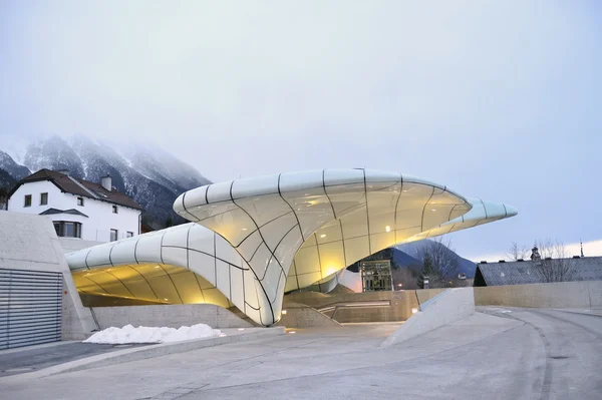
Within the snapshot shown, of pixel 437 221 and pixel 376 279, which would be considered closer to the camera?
pixel 437 221

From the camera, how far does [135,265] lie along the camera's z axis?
26.4 m

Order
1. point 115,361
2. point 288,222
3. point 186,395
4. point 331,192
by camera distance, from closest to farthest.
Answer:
1. point 186,395
2. point 115,361
3. point 331,192
4. point 288,222

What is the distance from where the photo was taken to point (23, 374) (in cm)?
1127

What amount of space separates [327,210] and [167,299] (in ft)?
49.7

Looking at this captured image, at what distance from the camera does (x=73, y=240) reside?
34.1 m

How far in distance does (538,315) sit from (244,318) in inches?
504

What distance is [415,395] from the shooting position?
24.1 feet

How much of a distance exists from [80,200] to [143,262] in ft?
76.6

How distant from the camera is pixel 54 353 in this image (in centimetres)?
1587

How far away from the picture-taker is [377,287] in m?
40.3

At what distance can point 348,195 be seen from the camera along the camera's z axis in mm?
17625

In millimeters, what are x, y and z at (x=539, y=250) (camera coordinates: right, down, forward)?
(32746, 6894, 70250)

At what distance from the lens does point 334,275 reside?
3353 centimetres

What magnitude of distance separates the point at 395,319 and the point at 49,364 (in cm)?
1763

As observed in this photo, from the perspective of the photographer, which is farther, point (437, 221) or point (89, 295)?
point (89, 295)

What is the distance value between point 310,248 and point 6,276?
534 inches

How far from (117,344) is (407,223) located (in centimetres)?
1357

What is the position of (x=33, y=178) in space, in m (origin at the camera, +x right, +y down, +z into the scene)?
(-24.04, -1.89, 45.97)

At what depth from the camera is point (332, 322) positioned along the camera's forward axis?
77.8ft

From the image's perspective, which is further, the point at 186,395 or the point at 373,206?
the point at 373,206

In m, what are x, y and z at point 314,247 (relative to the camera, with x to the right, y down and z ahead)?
(0.70, 2.42, 26.25)

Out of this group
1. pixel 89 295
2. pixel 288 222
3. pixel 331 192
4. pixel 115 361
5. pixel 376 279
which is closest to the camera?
pixel 115 361
